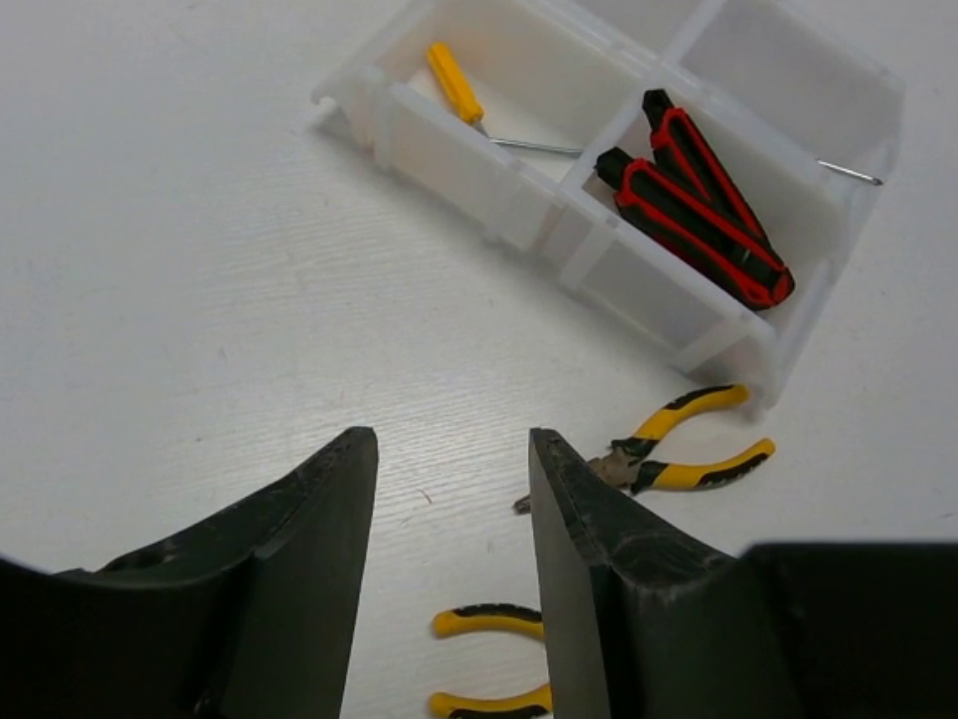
> If I tell you to grab whichever is farther left in the image, which do you take, the screwdriver at (447, 71) or the pliers at (626, 470)?
the screwdriver
> A person stands opposite the camera, facing it. Is 'reach right from the pliers at (626, 470)' the right advice for getting the screwdriver at (447, 71)?
yes
> If a loop walks image rows from top to bottom, which of the screwdriver at (447, 71) or the pliers at (626, 470) does it hit last?
the pliers
